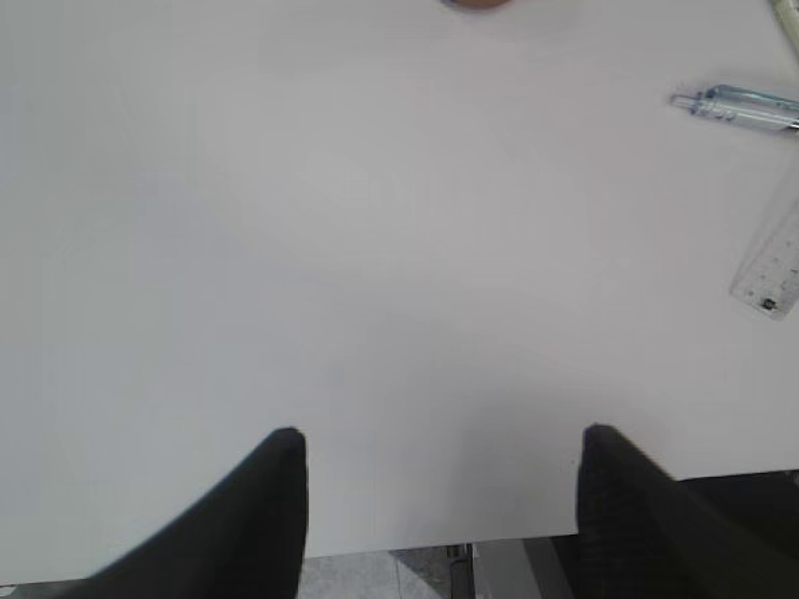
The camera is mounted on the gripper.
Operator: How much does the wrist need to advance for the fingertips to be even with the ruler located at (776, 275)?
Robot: 22 centimeters.
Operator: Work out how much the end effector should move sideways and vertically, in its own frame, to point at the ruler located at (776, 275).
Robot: Right by 17 centimeters, then down by 4 centimeters.
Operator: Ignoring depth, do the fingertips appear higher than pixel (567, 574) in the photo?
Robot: Yes.
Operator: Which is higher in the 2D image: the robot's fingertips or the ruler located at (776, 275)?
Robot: The ruler located at (776, 275).
